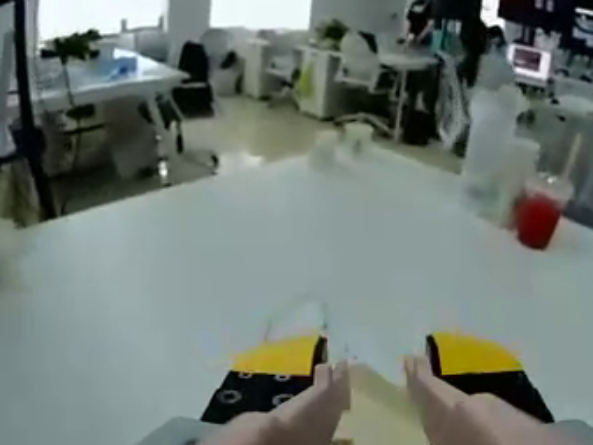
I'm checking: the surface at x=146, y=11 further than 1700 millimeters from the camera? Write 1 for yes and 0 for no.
1
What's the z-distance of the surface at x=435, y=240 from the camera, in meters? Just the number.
0.618
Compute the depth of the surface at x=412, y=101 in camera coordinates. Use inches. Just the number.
143.8
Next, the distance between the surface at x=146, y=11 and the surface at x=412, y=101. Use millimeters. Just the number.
3500
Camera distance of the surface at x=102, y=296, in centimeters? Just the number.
47.5
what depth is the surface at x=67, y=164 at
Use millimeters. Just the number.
2786
